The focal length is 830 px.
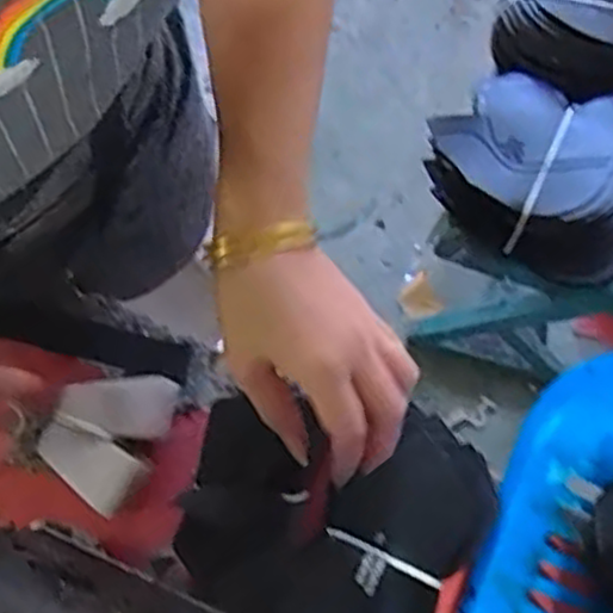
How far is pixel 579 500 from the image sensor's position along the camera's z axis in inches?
18.85

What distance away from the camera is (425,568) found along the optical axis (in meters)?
0.464

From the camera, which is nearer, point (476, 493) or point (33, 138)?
point (33, 138)

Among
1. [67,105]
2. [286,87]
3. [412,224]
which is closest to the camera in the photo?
[67,105]

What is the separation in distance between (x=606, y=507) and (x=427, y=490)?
0.102 metres

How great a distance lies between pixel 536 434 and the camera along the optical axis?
484 millimetres

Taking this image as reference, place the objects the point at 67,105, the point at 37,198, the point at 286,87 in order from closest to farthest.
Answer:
the point at 67,105 → the point at 286,87 → the point at 37,198

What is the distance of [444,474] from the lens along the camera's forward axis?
478 millimetres

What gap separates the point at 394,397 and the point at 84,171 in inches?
8.20

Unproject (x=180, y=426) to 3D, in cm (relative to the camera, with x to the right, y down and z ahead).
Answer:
(-7.8, 7.6, 52.5)

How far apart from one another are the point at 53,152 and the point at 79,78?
49 mm

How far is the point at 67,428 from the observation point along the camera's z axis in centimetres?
49.3

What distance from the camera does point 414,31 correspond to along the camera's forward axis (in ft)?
4.812

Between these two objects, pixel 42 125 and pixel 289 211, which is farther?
pixel 289 211

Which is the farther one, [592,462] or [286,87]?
[592,462]

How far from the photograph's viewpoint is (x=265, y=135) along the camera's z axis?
386 mm

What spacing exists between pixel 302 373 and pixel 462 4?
1214mm

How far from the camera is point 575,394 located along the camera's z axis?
18.47 inches

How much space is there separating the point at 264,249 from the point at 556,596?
26.8 cm

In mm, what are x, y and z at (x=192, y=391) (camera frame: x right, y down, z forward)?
(-72, 55, 533)

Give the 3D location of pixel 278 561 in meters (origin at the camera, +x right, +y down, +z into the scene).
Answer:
(-0.016, 0.149, 0.476)

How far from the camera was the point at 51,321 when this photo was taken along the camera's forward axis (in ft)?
1.680

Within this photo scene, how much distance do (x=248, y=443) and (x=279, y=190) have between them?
157mm
